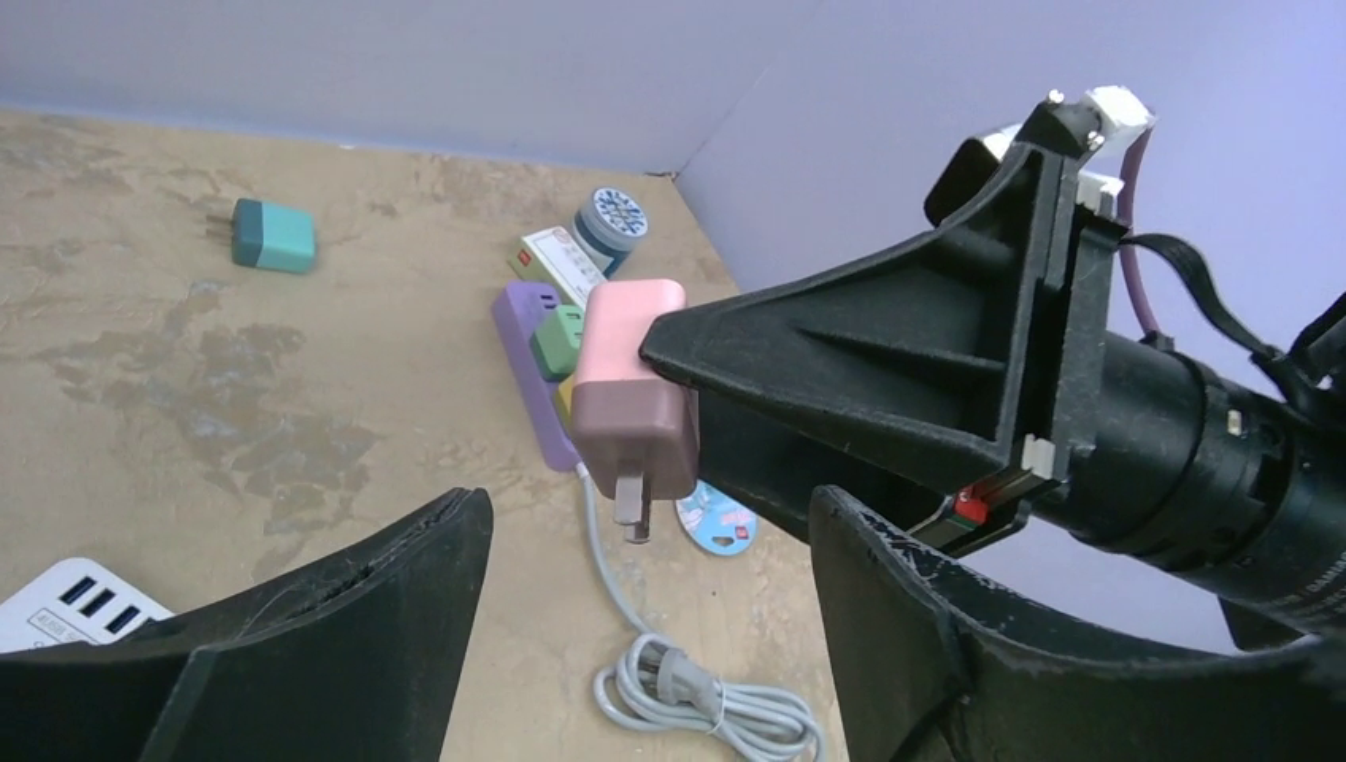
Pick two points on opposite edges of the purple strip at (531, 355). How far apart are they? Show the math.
True span ≈ 14.6 cm
Opposite edges: (523, 282), (543, 457)
Span in pixels = √((543 − 523)² + (457 − 282)²) = 176 px
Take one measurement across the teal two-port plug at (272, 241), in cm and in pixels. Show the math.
True span ≈ 4.5 cm
Opposite edges: (269, 269), (278, 205)
Span in pixels = √((278 − 269)² + (269 − 205)²) = 65 px
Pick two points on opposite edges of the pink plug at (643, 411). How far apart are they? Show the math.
True span ≈ 2.8 cm
Opposite edges: (572, 411), (696, 411)
Span in pixels = 696 − 572 = 124 px
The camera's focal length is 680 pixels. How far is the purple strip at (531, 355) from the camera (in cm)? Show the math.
Depth = focal length × true span / span in pixels = 680 × 14.6 / 176 = 56.4 cm
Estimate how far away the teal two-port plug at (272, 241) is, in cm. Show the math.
Depth = focal length × true span / span in pixels = 680 × 4.5 / 65 = 47.1 cm
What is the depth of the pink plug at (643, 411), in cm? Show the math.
Depth = focal length × true span / span in pixels = 680 × 2.8 / 124 = 15.4 cm
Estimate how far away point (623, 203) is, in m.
0.642
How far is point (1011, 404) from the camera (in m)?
0.141
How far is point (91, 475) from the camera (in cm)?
34.2
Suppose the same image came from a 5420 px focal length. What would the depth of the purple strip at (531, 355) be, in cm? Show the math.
Depth = focal length × true span / span in pixels = 5420 × 14.6 / 176 = 449.6 cm
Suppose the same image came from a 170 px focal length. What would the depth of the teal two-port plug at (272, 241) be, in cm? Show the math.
Depth = focal length × true span / span in pixels = 170 × 4.5 / 65 = 11.8 cm
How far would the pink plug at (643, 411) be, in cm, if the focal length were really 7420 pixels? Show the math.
Depth = focal length × true span / span in pixels = 7420 × 2.8 / 124 = 167.5 cm
